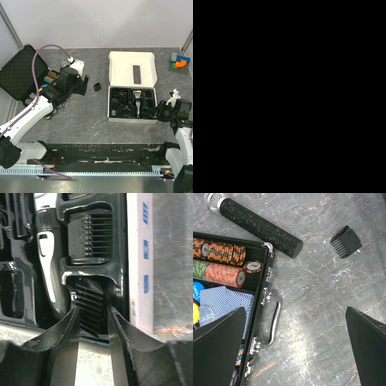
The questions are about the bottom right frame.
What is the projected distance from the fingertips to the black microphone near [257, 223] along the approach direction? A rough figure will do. About 0.24m
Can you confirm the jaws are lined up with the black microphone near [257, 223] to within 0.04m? No
